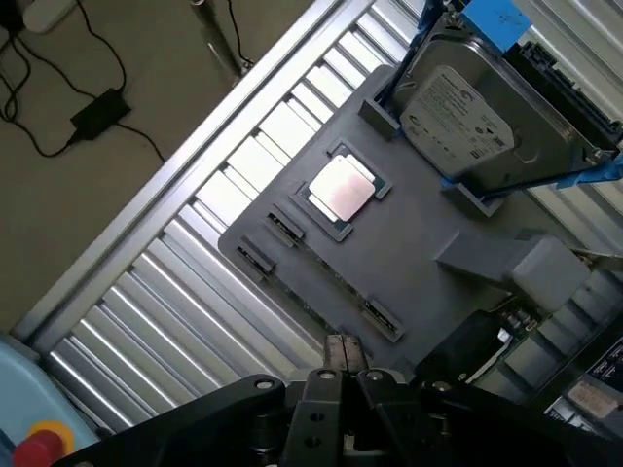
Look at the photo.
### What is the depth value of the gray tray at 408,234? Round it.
The gray tray at 408,234 has a depth from the camera of 32 cm.

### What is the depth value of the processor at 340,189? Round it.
The processor at 340,189 has a depth from the camera of 30 cm.

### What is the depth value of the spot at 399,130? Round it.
The spot at 399,130 has a depth from the camera of 30 cm.

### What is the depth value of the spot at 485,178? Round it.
The spot at 485,178 has a depth from the camera of 26 cm.

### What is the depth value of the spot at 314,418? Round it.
The spot at 314,418 has a depth from the camera of 9 cm.

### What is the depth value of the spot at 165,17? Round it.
The spot at 165,17 has a depth from the camera of 117 cm.

